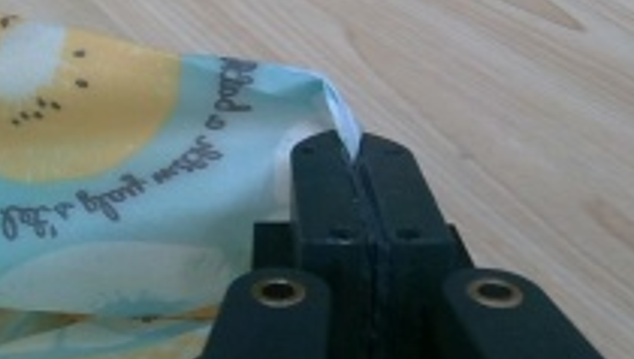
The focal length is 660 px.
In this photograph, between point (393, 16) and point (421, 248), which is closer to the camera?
point (421, 248)

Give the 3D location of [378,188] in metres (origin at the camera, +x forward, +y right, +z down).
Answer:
(0.091, 0.008, 0.001)

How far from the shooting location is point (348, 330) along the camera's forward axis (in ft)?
0.261

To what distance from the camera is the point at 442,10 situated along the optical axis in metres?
0.218

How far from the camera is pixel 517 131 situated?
19.4 centimetres

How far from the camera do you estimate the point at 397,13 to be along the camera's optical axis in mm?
218

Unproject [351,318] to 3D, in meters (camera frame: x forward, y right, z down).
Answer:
(0.080, 0.004, 0.016)

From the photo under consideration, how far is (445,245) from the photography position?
7.9 centimetres

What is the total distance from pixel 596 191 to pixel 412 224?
12.1 centimetres

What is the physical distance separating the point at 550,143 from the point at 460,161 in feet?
0.089

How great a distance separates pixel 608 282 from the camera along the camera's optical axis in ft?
0.562

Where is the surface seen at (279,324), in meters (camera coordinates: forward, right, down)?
(0.066, -0.004, 0.014)

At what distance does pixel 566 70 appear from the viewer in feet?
0.668

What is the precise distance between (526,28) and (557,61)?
0.052 ft

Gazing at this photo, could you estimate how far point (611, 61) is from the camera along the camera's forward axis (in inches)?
8.06

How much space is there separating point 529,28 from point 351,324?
16.2 cm

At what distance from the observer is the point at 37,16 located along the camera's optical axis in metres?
0.224

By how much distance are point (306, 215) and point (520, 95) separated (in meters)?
0.135
